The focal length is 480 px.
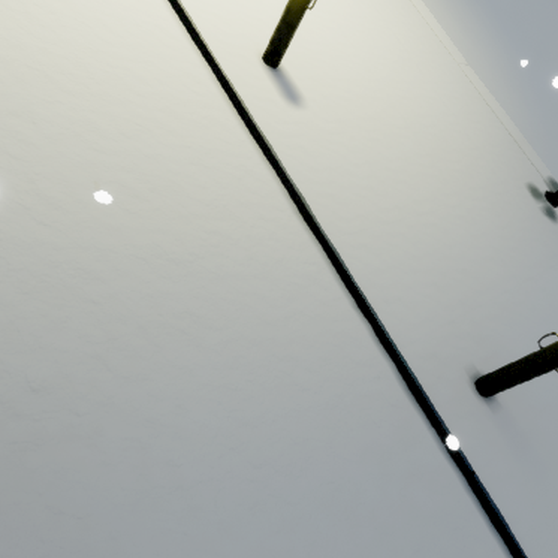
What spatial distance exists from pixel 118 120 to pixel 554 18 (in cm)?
1487

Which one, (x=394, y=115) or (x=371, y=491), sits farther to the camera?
(x=394, y=115)

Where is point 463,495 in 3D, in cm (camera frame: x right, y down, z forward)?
(161, 191, 396)

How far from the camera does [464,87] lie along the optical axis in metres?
8.13

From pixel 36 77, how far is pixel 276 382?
10.7ft

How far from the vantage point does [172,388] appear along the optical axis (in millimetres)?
3342

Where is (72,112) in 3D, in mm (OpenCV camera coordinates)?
(-1735, -1371, 4273)

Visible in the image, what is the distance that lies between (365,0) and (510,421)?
674 cm

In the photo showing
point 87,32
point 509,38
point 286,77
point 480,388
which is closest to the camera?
point 480,388

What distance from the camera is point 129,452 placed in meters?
2.99

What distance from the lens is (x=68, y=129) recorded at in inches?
164

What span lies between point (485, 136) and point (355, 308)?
4561 mm

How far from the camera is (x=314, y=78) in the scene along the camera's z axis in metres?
6.08

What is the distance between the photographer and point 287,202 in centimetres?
493

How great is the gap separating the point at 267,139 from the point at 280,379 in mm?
2729

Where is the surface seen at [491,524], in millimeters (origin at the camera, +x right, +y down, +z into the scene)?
(1870, 2163, 3943)

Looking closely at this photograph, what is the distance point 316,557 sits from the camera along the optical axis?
312cm

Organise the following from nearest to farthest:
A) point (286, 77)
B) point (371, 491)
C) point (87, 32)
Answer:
point (371, 491) → point (87, 32) → point (286, 77)

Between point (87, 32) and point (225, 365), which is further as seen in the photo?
point (87, 32)

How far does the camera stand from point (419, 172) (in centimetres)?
611

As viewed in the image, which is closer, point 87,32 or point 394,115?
point 87,32

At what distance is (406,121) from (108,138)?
4.02 metres

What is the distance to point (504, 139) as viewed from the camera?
7.84 m
